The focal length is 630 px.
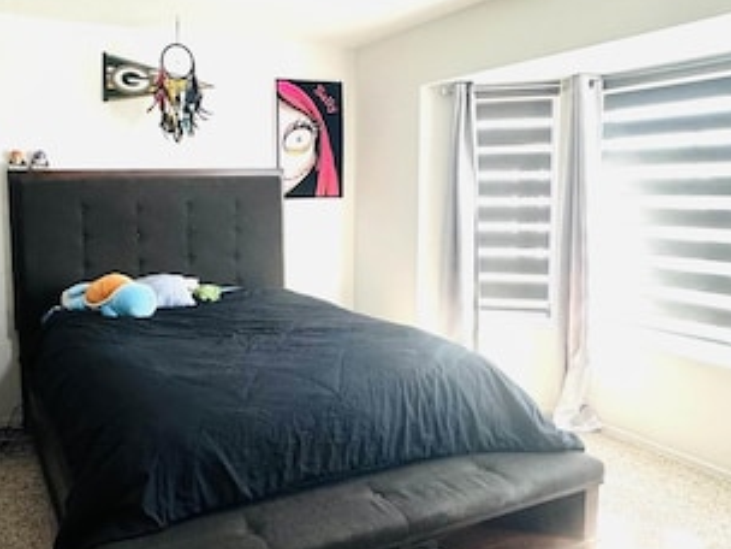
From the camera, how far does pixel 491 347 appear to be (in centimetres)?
424

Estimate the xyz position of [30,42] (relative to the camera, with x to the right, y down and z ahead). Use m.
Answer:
(-1.95, -1.35, 3.29)

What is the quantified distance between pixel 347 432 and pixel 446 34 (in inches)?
106

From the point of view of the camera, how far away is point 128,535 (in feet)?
5.42

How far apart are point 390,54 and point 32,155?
2.43m

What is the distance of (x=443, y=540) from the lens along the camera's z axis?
89.5 inches

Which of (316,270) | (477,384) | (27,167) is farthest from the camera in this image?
(316,270)

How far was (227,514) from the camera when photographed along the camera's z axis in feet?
5.99

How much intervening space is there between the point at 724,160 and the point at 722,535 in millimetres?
1778

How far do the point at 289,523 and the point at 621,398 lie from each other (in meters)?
2.62

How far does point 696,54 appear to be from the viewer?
134 inches

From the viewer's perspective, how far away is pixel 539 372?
4.17m

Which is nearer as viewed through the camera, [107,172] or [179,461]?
[179,461]

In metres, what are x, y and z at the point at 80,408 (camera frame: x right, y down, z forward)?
(-1.03, 0.48, 2.14)

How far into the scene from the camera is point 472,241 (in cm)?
412

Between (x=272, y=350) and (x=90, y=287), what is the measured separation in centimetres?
129

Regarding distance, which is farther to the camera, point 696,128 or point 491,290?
point 491,290

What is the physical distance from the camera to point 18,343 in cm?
339

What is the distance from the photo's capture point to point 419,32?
4.06 meters

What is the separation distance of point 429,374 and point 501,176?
2084 mm

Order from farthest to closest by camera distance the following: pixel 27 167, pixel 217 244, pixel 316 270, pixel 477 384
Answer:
pixel 316 270
pixel 217 244
pixel 27 167
pixel 477 384

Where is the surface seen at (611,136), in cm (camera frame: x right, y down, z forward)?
(137, -82, 392)

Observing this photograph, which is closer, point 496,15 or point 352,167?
point 496,15
